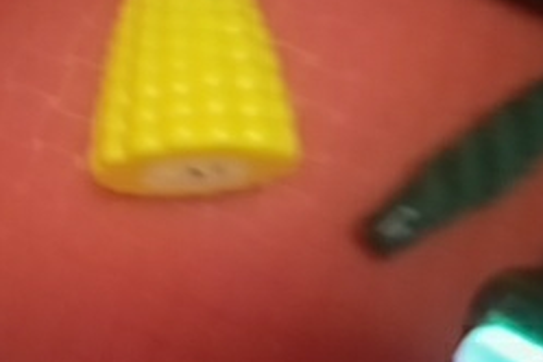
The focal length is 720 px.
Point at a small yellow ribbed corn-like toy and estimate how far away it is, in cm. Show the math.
Pixel: (195, 116)
Opposite edges: (107, 65), (278, 65)
Size in the image = 278 - 107 = 171 px
Actual size ≈ 2.6 cm
Distance = focal length * actual size / size in the image = 720 * 2.6 / 171 = 10.9 cm
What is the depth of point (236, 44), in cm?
11.0
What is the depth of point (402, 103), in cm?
13.6
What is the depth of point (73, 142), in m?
0.130
